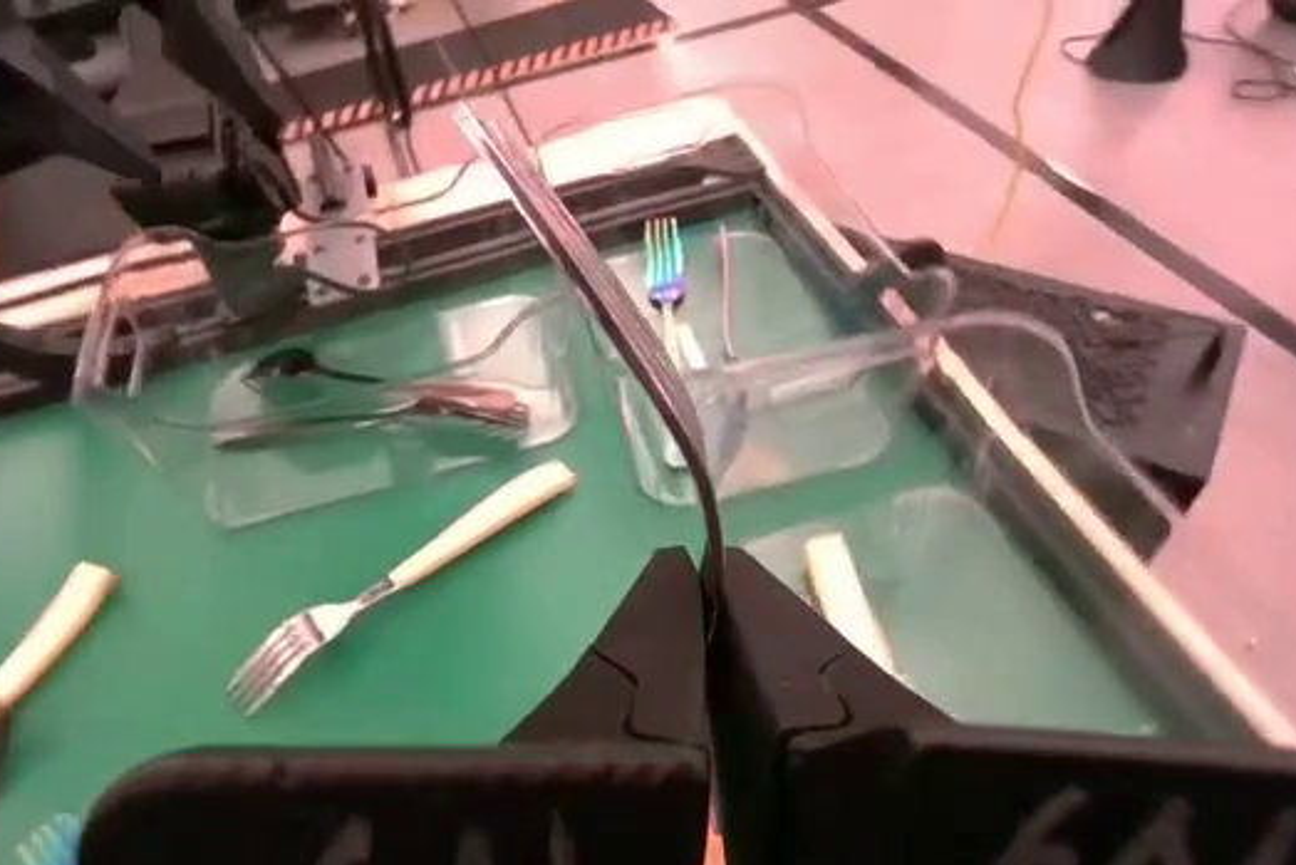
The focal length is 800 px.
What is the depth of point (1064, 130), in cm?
221.4
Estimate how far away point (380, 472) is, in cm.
47.7
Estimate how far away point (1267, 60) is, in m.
2.340
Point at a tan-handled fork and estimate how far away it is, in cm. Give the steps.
Position in the image: (313, 628)
Endpoints: (228, 694), (558, 461)
Apparent size = √((558 - 228)² + (694 - 461)²) = 404 px
True size ≈ 20.4 cm
Depth = focal length · true size / apparent size = 800 · 20.4 / 404 = 40.4 cm
